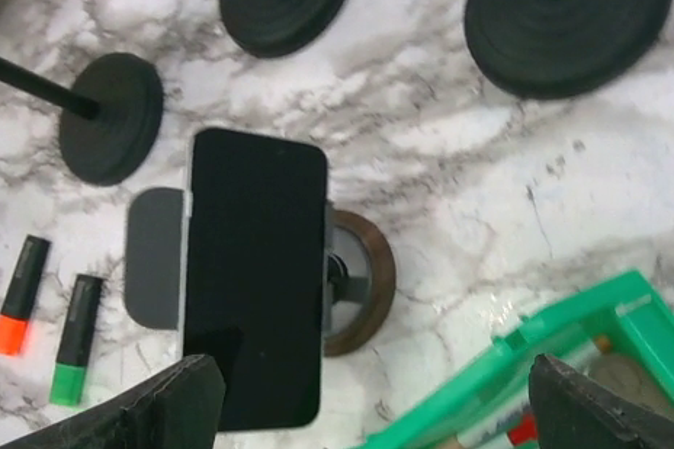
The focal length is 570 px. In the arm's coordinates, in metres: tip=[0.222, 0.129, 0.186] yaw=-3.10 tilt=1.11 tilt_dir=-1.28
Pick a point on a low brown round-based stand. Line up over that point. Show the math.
Low brown round-based stand: at (362, 263)
Spot straight below the gripper: (483, 380)
Gap right in the image ≈ -0.095 m
Gap up in the image ≈ 0.075 m
Image right, in the arm's axes = (cos(yaw), sin(yaw)) = (cos(-3.10), sin(-3.10)) = (-0.999, -0.042)
Image up, in the arm's axes = (-sin(yaw), cos(yaw)) = (0.042, -0.999)
Move = gap right × image right + gap up × image up = -0.095 × (-0.999, -0.042) + 0.075 × (0.042, -0.999) = (0.098, -0.071) m
Goal = tip + move = (0.222, 0.129) + (0.098, -0.071) = (0.320, 0.058) m
Distance to move = √(0.098² + (-0.071)²) = 0.121 m
Already lined up (within 0.02 m)? 0.121 ≥ 0.02, so no
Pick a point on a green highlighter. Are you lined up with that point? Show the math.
Green highlighter: at (74, 350)
Spot straight below the gripper: (483, 380)
Gap right in the image ≈ -0.353 m
Gap up in the image ≈ 0.034 m
Image right, in the arm's axes = (cos(yaw), sin(yaw)) = (cos(-3.10), sin(-3.10)) = (-0.999, -0.042)
Image up, in the arm's axes = (-sin(yaw), cos(yaw)) = (0.042, -0.999)
Move = gap right × image right + gap up × image up = -0.353 × (-0.999, -0.042) + 0.034 × (0.042, -0.999) = (0.354, -0.019) m
Goal = tip + move = (0.222, 0.129) + (0.354, -0.019) = (0.576, 0.110) m
Distance to move = √(0.354² + (-0.019)²) = 0.355 m
Lined up (within 0.02 m)? 0.355 ≥ 0.02, so no
